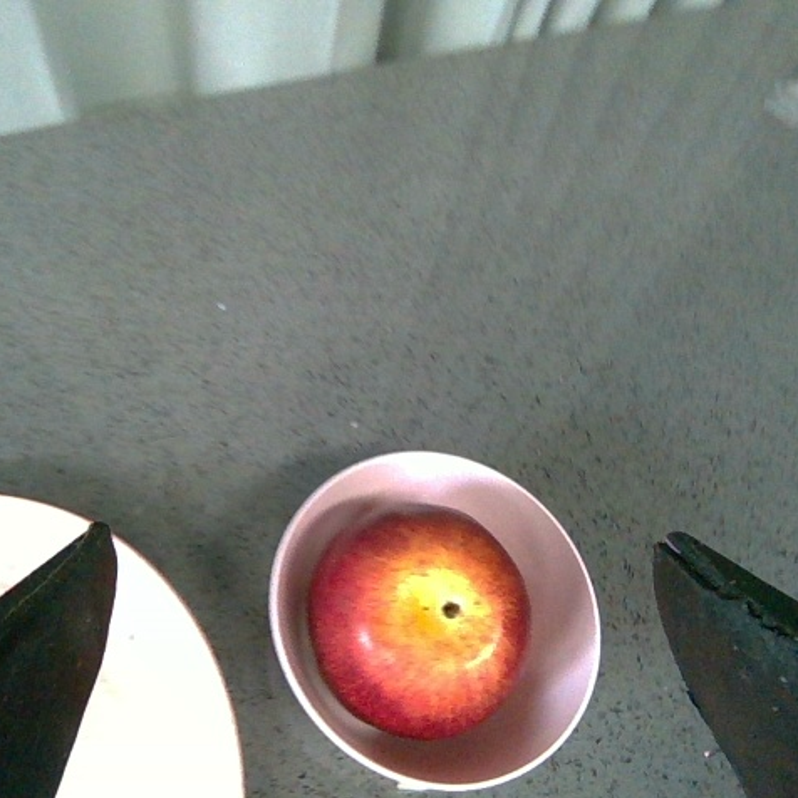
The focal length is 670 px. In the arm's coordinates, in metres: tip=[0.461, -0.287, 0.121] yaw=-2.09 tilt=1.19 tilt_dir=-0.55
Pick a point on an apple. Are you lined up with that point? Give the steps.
Apple: at (418, 621)
Where the gripper would land, going straight down: (282, 771)
Gap right in the image ~ 0.036 m
Gap up in the image ~ 0.032 m
Image right, in the arm's axes = (cos(yaw), sin(yaw)) = (cos(-2.09), sin(-2.09)) = (-0.496, -0.868)
Image up, in the arm's axes = (-sin(yaw), cos(yaw)) = (0.868, -0.496)
Move = gap right * image right + gap up * image up = 0.036 * (-0.496, -0.868) + 0.032 * (0.868, -0.496) = (0.010, -0.047) m
Target = tip + move = (0.461, -0.287) + (0.010, -0.047) = (0.471, -0.334) m
Length of the move = sqrt(0.010**2 + (-0.047)**2) = 0.048 m
Lined up (within 0.02 m)? 0.048 >= 0.02, so no
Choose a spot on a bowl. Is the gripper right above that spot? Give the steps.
Bowl: at (557, 693)
Where the gripper would land, going straight down: (282, 771)
Gap right in the image ~ 0.090 m
Gap up in the image ~ 0.019 m
Image right, in the arm's axes = (cos(yaw), sin(yaw)) = (cos(-2.09), sin(-2.09)) = (-0.496, -0.868)
Image up, in the arm's axes = (-sin(yaw), cos(yaw)) = (0.868, -0.496)
Move = gap right * image right + gap up * image up = 0.090 * (-0.496, -0.868) + 0.019 * (0.868, -0.496) = (-0.028, -0.088) m
Target = tip + move = (0.461, -0.287) + (-0.028, -0.088) = (0.433, -0.375) m
Length of the move = sqrt((-0.028)**2 + (-0.088)**2) = 0.092 m
Lined up (within 0.02 m)? 0.092 >= 0.02, so no
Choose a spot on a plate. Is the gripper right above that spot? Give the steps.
Plate: at (151, 721)
Where the gripper would land, going straight down: (282, 771)
Gap right in the image ~ -0.048 m
Gap up in the image ~ 0.014 m
Image right, in the arm's axes = (cos(yaw), sin(yaw)) = (cos(-2.09), sin(-2.09)) = (-0.496, -0.868)
Image up, in the arm's axes = (-sin(yaw), cos(yaw)) = (0.868, -0.496)
Move = gap right * image right + gap up * image up = -0.048 * (-0.496, -0.868) + 0.014 * (0.868, -0.496) = (0.036, 0.035) m
Target = tip + move = (0.461, -0.287) + (0.036, 0.035) = (0.497, -0.252) m
Length of the move = sqrt(0.036**2 + 0.035**2) = 0.050 m
Lined up (within 0.02 m)? 0.050 >= 0.02, so no
